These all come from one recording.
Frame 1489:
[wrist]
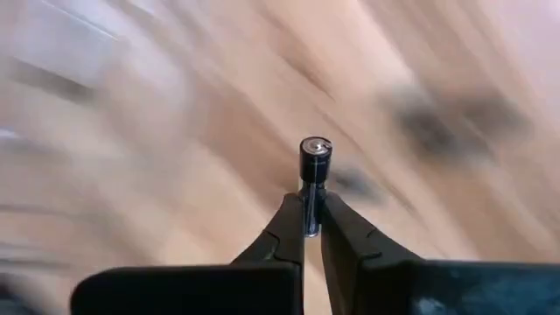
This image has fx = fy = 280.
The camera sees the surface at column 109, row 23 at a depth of one hundred sixty-eight millimetres.
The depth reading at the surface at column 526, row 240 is two hundred four millimetres.
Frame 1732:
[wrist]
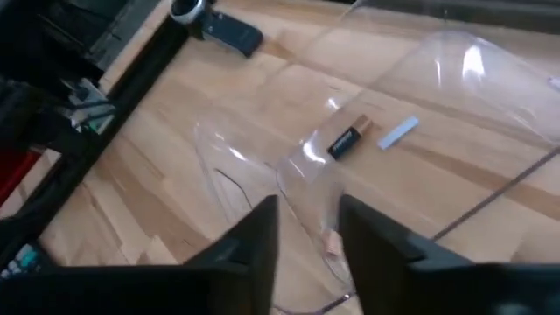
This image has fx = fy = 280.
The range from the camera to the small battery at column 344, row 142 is two hundred sixty-eight millimetres.
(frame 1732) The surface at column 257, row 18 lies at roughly four hundred twenty-seven millimetres from the camera.
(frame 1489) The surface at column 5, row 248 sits two hundred one millimetres from the camera.
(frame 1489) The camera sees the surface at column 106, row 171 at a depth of one hundred eighty-nine millimetres.
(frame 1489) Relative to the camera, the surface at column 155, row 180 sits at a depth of one hundred ninety-one millimetres.
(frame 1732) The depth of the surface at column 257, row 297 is sixty-two millimetres.
